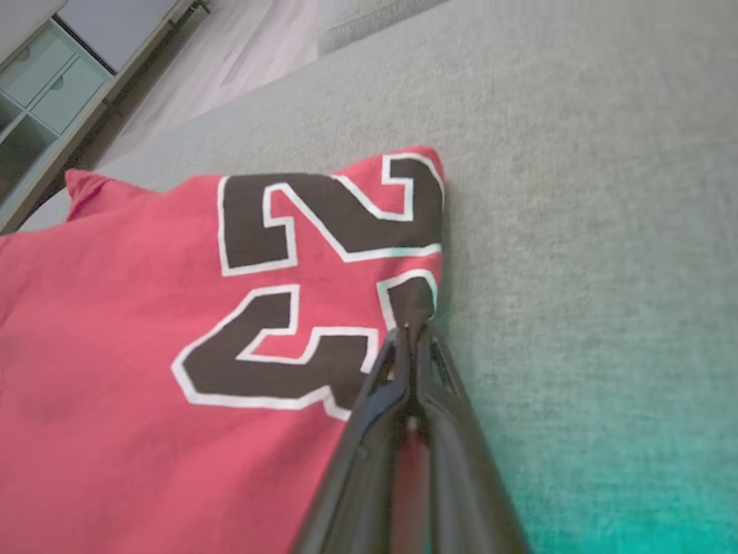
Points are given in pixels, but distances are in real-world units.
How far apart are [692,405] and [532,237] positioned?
2.31 inches

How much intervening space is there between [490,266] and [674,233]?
0.048 meters

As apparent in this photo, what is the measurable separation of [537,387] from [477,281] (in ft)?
0.118

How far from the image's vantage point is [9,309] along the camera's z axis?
16.8 cm

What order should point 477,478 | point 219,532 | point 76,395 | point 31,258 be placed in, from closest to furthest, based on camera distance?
point 477,478, point 219,532, point 76,395, point 31,258

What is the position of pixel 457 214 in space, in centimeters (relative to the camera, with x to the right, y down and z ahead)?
(3.0, -2.1, 12.9)

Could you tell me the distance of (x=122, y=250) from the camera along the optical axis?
6.03 inches

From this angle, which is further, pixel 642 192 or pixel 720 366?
pixel 642 192

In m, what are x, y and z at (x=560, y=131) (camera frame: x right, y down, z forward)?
(0.065, -0.050, 0.126)

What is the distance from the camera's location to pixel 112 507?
10.2cm

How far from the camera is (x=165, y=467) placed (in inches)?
3.88

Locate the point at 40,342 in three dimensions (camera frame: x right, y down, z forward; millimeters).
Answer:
(-121, 24, 147)

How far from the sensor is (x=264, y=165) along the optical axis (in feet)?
0.707

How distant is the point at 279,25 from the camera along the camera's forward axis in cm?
175.4

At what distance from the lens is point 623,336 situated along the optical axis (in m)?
0.084

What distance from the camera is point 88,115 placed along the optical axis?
1.946 metres

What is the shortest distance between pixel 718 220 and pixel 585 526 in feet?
0.268

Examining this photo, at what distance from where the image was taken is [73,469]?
112 millimetres

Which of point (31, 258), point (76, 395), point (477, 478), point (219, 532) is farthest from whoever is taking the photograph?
point (31, 258)

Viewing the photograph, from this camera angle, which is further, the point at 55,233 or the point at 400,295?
the point at 55,233

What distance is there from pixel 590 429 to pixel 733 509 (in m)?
0.029

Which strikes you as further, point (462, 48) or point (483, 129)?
point (462, 48)

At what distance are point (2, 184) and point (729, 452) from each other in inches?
93.83
